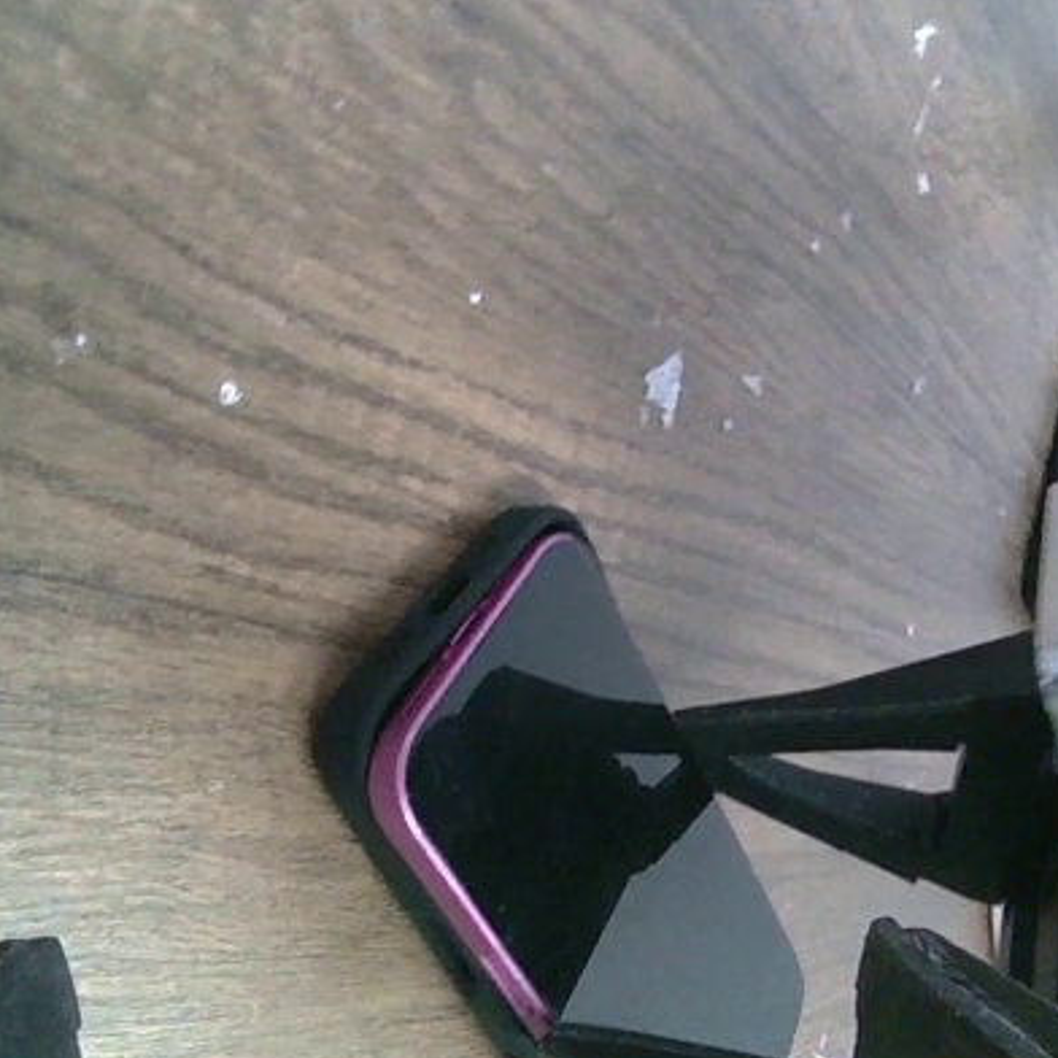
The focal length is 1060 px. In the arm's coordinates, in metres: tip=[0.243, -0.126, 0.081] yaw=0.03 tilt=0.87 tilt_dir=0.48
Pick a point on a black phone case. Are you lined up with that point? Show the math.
Black phone case: pixel (354, 716)
Going straight down, the gripper lands at: (65, 826)
Offset right in the picture ≈ 0.047 m
Offset up in the picture ≈ 0.010 m
Picture right, in the arm's axes = (cos(yaw), sin(yaw)) = (cos(0.03), sin(0.03)) = (1.000, 0.030)
Picture up, in the arm's axes = (-sin(yaw), cos(yaw)) = (-0.030, 1.000)
Move = offset right × picture right + offset up × picture up = 0.047 × (1.000, 0.030) + 0.010 × (-0.030, 1.000) = (0.047, 0.011) m
Target = tip + move = (0.243, -0.126) + (0.047, 0.011) = (0.290, -0.115) m
Length of the move = √(0.047² + 0.011²) = 0.048 m
Lined up (within 0.02 m)? 0.048 ≥ 0.02, so no
